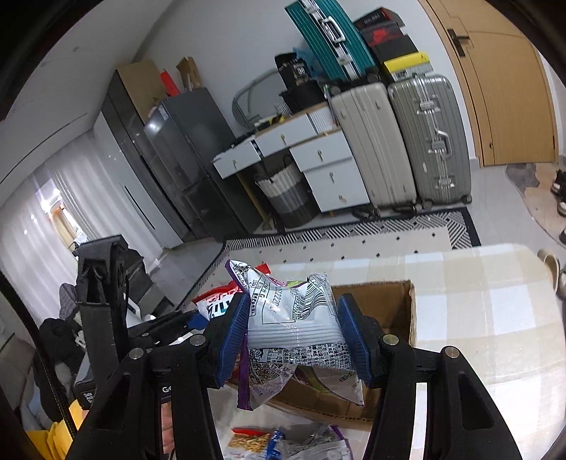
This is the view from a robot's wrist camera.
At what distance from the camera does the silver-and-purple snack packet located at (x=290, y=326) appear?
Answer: Roughly 9.6 cm.
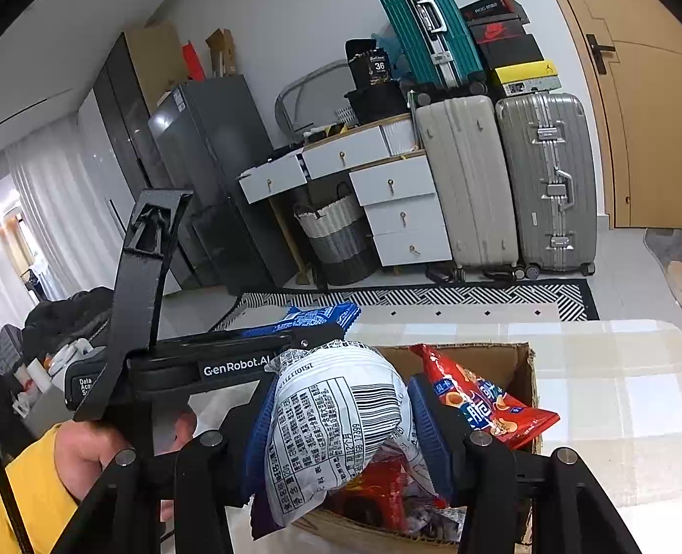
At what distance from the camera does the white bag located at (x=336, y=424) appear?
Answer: Roughly 8.4 cm.
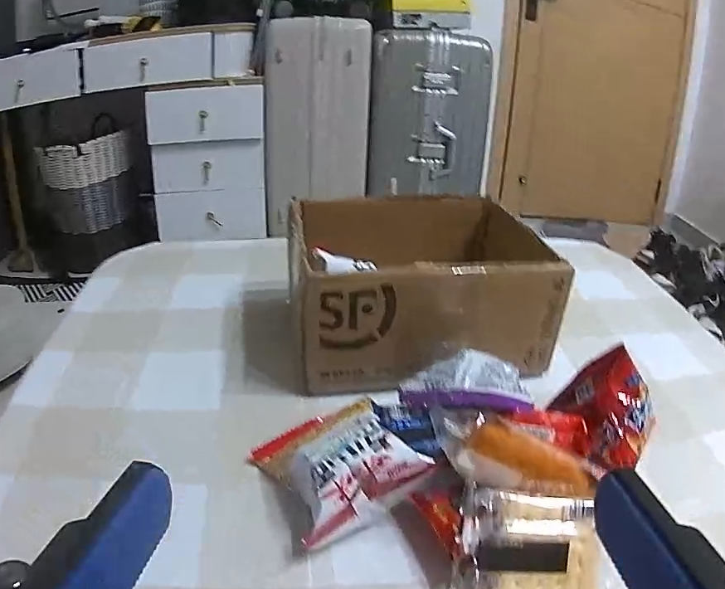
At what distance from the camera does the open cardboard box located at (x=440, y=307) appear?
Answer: Roughly 40.9 cm.
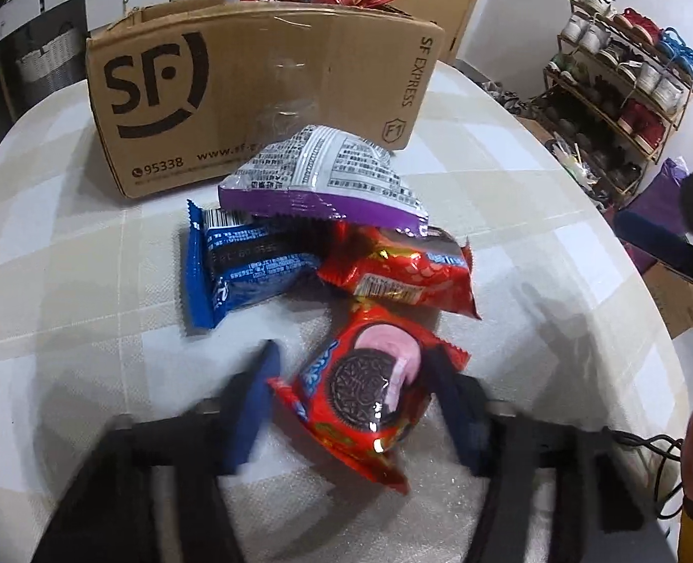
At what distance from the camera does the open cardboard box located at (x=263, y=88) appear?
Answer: Roughly 13.5 cm.
